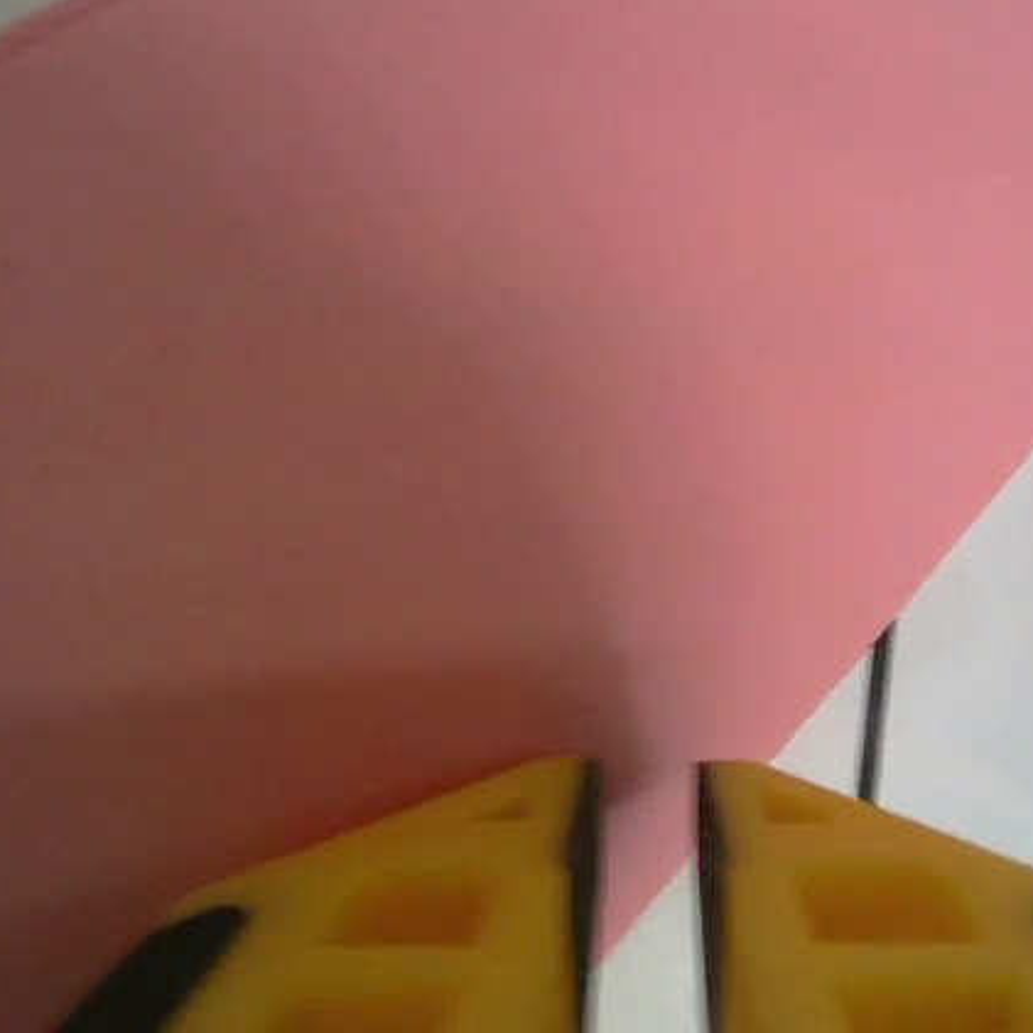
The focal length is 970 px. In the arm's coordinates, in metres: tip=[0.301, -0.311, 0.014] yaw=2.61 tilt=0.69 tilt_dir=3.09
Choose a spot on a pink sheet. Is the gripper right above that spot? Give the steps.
Pink sheet: at (450, 332)
Going straight down, the gripper lands at: (613, 779)
Error right in the image ≈ -0.017 m
Error up in the image ≈ 0.045 m
Image right, in the arm's axes = (cos(yaw), sin(yaw)) = (cos(2.61), sin(2.61)) = (-0.862, 0.507)
Image up, in the arm's axes = (-sin(yaw), cos(yaw)) = (-0.507, -0.862)
Move = error right × image right + error up × image up = -0.017 × (-0.862, 0.507) + 0.045 × (-0.507, -0.862) = (-0.008, -0.047) m
Target = tip + move = (0.301, -0.311) + (-0.008, -0.047) = (0.293, -0.358) m
Distance to move = √((-0.008)² + (-0.047)²) = 0.048 m
Lined up (within 0.02 m)? 0.048 ≥ 0.02, so no
